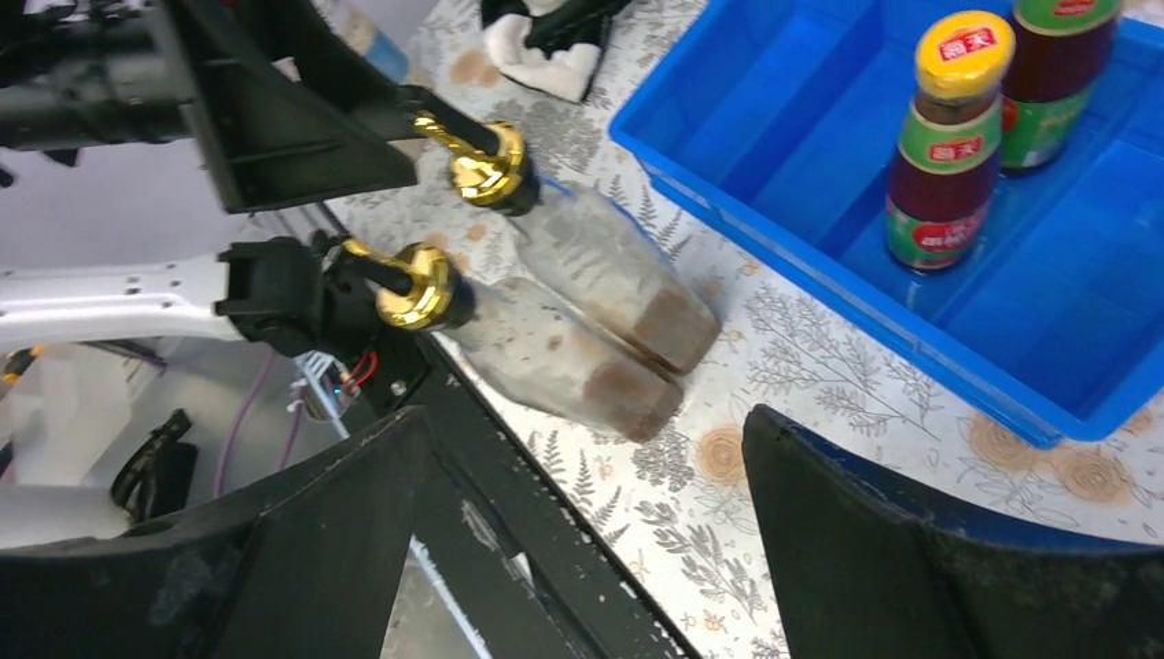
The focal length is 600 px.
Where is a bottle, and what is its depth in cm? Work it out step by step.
Location: (943, 168)
Opposite edges: (902, 130), (997, 152)
Apparent size = √((997 - 902)² + (152 - 130)²) = 98 px
Physical size ≈ 4.5 cm
Depth = focal length · physical size / apparent size = 600 · 4.5 / 98 = 27.6 cm
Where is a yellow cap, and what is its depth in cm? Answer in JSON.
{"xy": [964, 54], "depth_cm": 22.9}
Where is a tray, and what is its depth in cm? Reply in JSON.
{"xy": [765, 150], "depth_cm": 42.6}
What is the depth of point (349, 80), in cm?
34.2
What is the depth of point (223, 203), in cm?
26.3
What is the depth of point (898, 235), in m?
0.356
